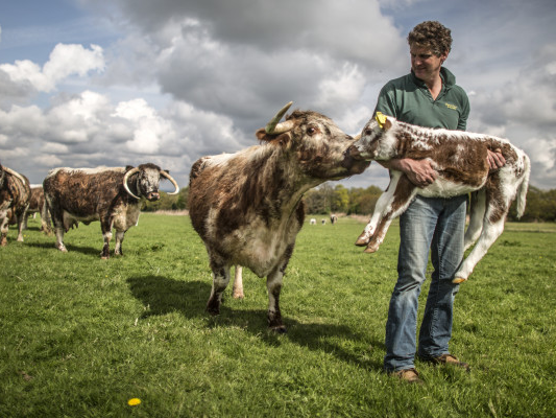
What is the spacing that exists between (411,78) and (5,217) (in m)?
13.7

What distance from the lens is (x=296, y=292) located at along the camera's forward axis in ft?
24.1

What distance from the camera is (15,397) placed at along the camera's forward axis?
3099 millimetres

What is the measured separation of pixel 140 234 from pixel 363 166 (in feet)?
56.9

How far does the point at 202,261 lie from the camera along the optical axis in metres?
10.4

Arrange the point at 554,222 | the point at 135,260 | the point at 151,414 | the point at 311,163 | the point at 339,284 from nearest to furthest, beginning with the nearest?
the point at 151,414, the point at 311,163, the point at 339,284, the point at 135,260, the point at 554,222

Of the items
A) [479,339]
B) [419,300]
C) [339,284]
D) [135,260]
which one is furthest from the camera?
[135,260]

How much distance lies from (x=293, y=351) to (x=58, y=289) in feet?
15.3

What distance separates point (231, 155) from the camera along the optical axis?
20.5 feet

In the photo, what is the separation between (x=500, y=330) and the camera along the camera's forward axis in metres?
5.34

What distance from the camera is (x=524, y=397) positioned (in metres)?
3.35

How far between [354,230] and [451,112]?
89.8 feet

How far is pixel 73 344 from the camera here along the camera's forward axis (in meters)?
4.20

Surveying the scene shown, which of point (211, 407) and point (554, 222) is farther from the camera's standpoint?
point (554, 222)

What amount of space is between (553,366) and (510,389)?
0.99 meters

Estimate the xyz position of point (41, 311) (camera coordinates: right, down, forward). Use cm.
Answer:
(-342, 149, 524)

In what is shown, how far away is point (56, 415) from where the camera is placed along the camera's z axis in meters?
2.89

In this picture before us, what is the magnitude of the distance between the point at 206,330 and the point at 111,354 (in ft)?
3.89

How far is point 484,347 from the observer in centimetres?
461

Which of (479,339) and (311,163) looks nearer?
(311,163)

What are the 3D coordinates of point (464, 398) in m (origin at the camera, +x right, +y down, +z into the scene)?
(1.70, 1.72, 3.27)

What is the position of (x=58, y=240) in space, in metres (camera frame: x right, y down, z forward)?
(-7.01, 1.02, 11.61)
